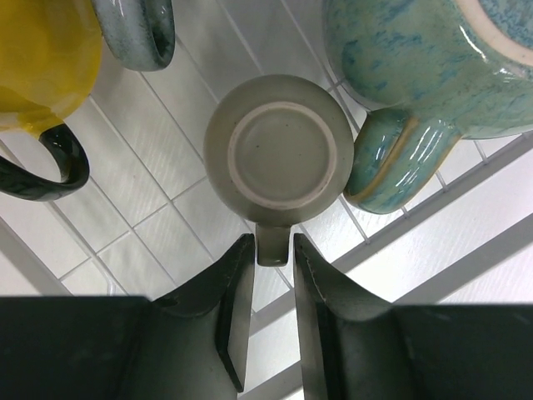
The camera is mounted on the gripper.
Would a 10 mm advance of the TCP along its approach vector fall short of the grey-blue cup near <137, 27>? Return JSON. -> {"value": true}
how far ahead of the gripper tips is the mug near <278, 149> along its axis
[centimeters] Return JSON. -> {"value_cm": 0.9}
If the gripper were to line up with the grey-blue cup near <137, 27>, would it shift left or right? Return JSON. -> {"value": "left"}
